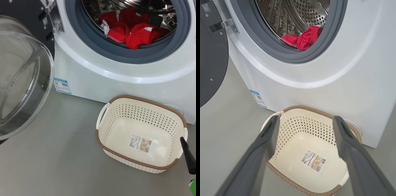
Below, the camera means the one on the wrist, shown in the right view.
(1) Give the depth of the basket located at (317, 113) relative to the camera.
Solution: 47.4 centimeters
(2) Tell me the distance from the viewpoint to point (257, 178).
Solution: 6.3 centimeters
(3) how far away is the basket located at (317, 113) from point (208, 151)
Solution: 55.1 centimeters
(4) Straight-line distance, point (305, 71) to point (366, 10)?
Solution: 21.6 centimeters
